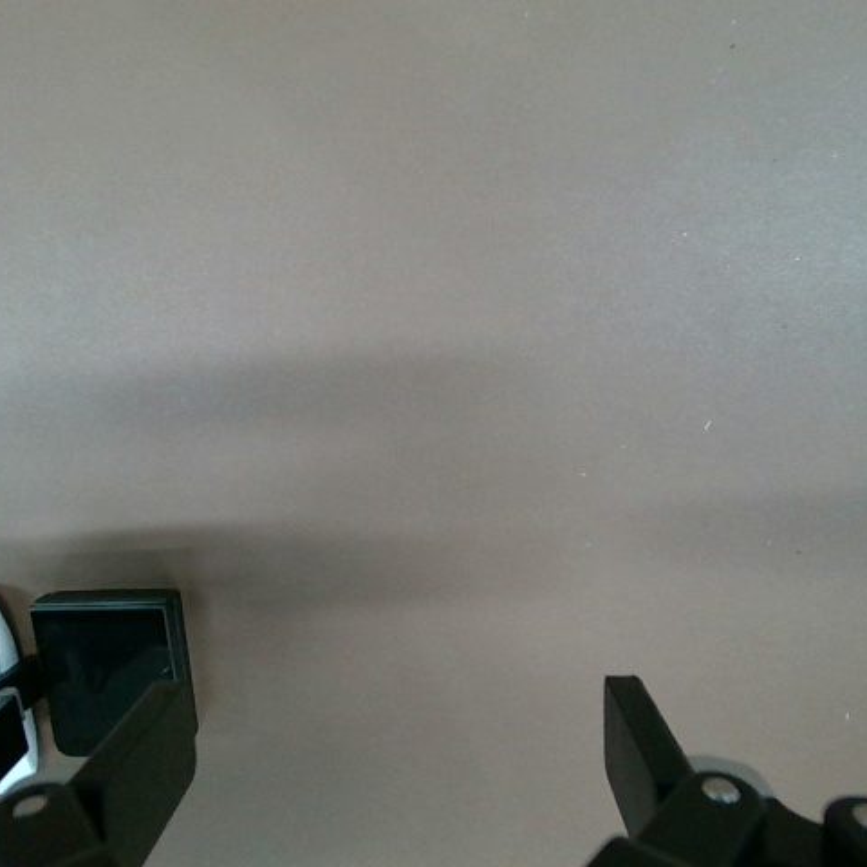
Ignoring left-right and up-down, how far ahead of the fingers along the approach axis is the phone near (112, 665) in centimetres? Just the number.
17.0
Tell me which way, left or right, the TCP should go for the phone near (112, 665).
left
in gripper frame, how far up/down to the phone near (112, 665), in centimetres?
7.2 down
